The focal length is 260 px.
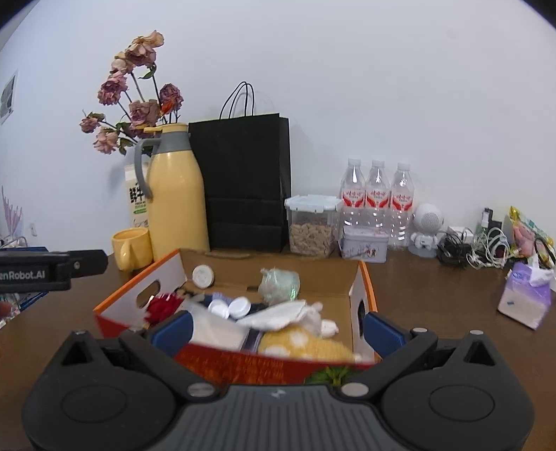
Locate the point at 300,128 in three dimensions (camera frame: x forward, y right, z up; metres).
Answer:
(0.651, 0.059, 0.254)

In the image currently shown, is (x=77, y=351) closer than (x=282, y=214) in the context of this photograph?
Yes

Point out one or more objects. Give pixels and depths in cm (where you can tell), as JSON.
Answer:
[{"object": "box", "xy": [166, 274], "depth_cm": 41.1}, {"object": "white figurine", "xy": [426, 229], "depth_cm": 57.9}, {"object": "tissue pack", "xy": [525, 299]}]

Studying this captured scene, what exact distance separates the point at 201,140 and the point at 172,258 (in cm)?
33.0

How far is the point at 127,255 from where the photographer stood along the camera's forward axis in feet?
1.555

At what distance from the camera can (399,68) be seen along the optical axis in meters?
0.540

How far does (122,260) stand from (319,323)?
414 mm

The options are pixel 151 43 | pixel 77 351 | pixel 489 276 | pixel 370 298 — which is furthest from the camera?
pixel 489 276

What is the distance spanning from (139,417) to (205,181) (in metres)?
0.640

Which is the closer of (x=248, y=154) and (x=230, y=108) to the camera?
(x=248, y=154)

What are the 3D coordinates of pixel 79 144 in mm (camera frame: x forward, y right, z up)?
(838, -835, 370)

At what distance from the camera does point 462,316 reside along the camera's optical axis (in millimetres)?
337

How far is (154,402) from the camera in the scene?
44 millimetres

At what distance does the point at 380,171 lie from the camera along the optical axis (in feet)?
1.996

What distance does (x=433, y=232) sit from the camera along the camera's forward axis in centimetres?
57.8

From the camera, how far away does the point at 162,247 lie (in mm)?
533

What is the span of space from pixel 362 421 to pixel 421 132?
70.1 centimetres

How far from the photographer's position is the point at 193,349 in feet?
0.716
